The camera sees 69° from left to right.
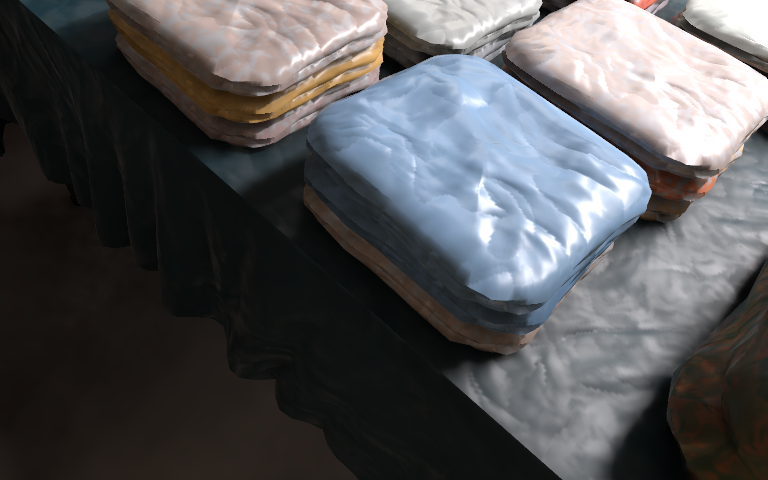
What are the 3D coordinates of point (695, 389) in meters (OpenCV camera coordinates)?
(0.257, 0.123, 0.465)

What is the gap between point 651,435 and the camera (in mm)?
500

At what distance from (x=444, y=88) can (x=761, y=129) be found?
0.524 metres

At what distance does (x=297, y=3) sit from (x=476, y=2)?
271 mm

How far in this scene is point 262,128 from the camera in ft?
2.116

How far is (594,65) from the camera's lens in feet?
2.172

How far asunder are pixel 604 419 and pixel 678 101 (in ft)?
1.225

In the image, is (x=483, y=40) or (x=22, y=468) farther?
(x=22, y=468)

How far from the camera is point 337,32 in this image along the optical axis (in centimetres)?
64.8

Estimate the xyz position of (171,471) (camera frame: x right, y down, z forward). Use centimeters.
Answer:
(-42.1, 45.9, 111.8)

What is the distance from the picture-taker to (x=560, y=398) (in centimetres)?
51.1

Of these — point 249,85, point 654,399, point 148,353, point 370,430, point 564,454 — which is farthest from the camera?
point 148,353

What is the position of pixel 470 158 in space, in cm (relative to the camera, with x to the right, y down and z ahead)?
(8.2, -7.7, 53.2)

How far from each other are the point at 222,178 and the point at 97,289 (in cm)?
90.1

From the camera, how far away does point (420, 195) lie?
49.7 cm

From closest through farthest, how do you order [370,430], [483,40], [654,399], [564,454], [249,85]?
[564,454] → [654,399] → [249,85] → [370,430] → [483,40]

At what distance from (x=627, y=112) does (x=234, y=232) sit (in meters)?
0.464

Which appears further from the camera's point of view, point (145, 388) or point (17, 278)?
point (17, 278)

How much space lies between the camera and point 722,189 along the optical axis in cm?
72.2

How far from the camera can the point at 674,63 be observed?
2.273 feet

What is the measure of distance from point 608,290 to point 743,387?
19.4 centimetres

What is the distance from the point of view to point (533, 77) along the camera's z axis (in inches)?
26.15
